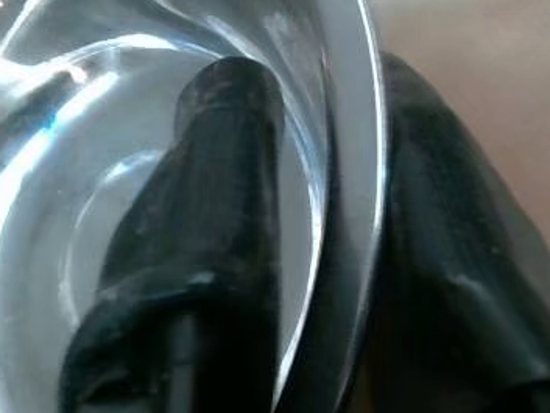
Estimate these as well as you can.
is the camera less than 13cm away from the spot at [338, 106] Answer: Yes
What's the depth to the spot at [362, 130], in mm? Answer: ~65mm
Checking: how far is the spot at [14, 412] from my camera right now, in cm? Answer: ~14.3cm
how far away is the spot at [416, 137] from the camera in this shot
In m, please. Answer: ~0.070m
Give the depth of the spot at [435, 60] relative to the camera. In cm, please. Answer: ~12.8cm
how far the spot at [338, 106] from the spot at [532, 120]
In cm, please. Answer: ~5.8cm
